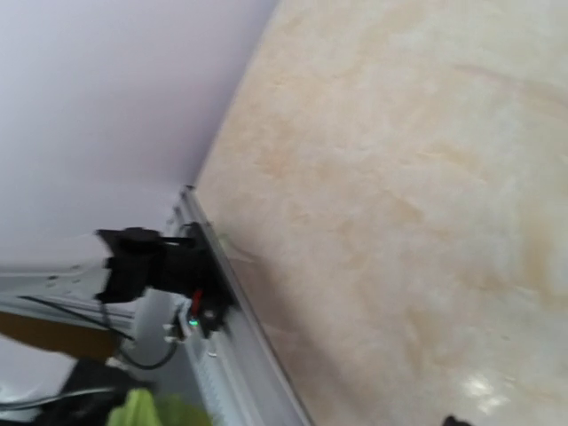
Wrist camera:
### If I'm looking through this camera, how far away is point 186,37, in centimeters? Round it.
66

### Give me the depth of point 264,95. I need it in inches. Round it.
24

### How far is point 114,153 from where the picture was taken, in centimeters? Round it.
71

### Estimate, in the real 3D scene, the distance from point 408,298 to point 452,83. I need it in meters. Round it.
0.16

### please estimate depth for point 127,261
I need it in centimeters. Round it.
49

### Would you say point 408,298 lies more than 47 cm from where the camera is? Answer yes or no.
no

